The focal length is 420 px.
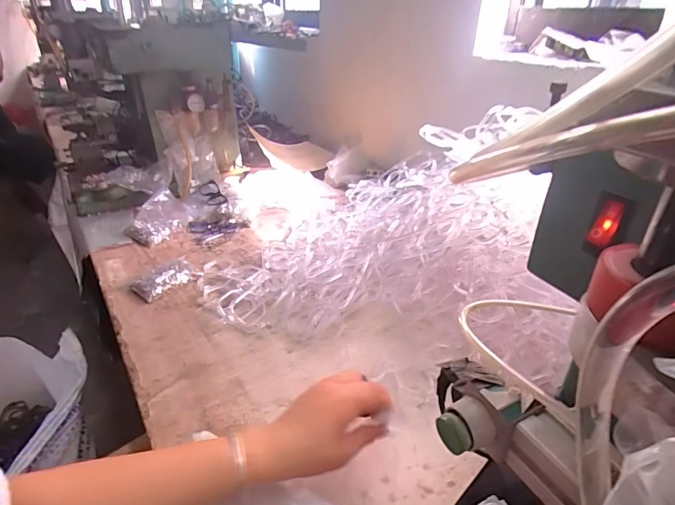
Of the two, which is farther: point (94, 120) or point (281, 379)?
point (94, 120)

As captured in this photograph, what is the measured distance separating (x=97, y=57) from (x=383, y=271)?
0.874m

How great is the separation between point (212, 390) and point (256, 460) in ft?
0.708

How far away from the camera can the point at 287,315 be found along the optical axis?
74.0cm

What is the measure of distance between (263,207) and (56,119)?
4.045 feet

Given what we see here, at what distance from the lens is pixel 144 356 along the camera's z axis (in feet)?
2.111

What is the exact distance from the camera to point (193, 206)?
1051 mm

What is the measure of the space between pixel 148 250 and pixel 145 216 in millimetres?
107

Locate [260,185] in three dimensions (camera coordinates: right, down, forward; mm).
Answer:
(-218, -192, 1187)

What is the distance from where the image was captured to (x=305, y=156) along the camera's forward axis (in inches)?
54.31

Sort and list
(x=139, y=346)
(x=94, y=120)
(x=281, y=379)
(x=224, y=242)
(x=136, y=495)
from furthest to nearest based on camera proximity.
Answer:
(x=94, y=120) → (x=224, y=242) → (x=139, y=346) → (x=281, y=379) → (x=136, y=495)

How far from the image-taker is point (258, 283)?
30.18 inches

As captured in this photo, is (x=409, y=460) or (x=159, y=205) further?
(x=159, y=205)

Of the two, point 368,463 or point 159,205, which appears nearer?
point 368,463

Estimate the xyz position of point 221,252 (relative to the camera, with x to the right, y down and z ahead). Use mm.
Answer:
(-258, 1, 927)

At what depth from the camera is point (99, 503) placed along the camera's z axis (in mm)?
358

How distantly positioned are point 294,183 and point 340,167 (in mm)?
141

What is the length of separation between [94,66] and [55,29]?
0.135 m

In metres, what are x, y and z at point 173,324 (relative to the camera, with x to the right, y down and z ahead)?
(-0.284, 0.124, 0.720)

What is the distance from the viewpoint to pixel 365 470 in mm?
485

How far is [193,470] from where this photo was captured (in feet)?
1.265

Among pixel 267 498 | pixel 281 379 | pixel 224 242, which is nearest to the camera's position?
pixel 267 498

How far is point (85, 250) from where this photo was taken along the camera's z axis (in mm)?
950
